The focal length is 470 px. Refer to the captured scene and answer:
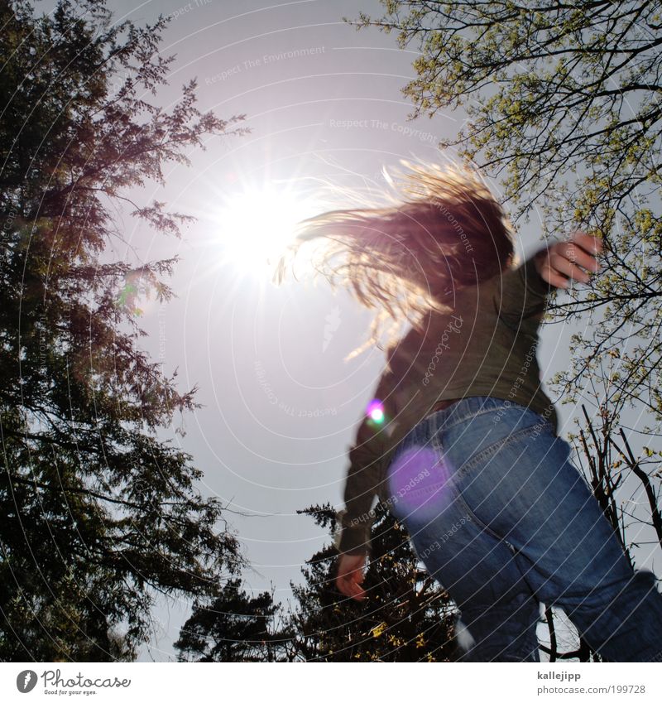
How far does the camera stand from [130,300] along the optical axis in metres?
2.79

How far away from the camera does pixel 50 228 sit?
8.83 ft

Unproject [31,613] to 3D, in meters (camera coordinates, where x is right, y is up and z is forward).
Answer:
(-1.57, -1.37, 2.44)

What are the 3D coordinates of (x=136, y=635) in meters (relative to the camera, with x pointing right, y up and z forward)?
(-1.01, -1.48, 2.42)

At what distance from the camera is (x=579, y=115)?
130 inches

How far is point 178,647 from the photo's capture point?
7.55 feet

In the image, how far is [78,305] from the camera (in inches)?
107

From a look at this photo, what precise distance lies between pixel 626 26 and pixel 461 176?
8.15 ft

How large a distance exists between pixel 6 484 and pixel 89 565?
0.65 m

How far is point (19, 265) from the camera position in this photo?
258cm

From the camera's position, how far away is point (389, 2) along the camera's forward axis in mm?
2848

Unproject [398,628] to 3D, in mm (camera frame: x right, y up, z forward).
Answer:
(592, -2433, 4090)

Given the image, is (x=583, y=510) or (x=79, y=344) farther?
(x=79, y=344)

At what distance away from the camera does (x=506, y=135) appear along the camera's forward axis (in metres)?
3.41

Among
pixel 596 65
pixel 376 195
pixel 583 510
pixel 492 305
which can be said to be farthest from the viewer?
pixel 596 65

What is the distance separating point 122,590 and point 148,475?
0.63 meters

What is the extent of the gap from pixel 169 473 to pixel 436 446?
6.97 feet

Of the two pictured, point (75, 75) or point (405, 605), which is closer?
point (75, 75)

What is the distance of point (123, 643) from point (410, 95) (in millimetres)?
3670

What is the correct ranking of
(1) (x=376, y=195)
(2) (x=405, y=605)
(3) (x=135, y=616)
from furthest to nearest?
(2) (x=405, y=605)
(3) (x=135, y=616)
(1) (x=376, y=195)

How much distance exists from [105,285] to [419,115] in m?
2.31

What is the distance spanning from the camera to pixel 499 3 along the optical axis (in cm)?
330

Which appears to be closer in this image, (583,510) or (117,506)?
(583,510)
